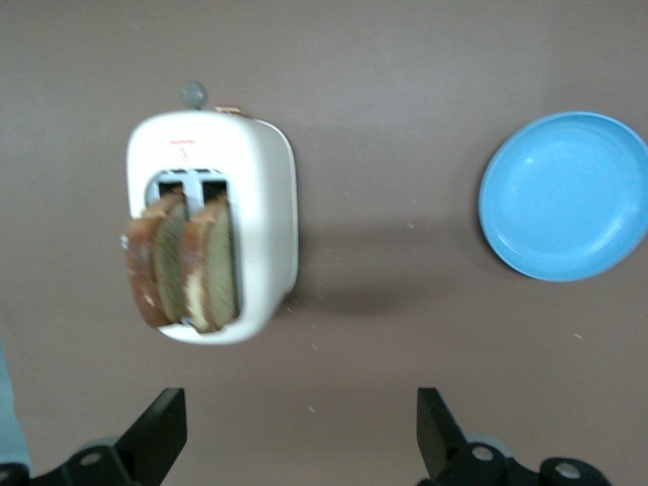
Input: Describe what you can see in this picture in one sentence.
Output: A white toaster with two slices of bread sticking out of it sits on a grey-brown surface, with a blue plate to the right and two black gripper fingers at the bottom edge.
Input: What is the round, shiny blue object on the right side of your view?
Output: It is a plate.
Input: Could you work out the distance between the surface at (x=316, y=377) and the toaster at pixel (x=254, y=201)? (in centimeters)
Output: 31.4 centimeters.
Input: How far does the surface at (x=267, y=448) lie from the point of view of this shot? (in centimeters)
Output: 59.6 centimeters.
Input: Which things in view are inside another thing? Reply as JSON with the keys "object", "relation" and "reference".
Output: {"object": "two slices of bread", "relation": "in", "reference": "white toaster"}
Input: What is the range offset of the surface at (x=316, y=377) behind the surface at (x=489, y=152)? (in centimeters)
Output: 8.7 centimeters.
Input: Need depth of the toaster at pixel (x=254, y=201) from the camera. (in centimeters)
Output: 35.2 centimeters.
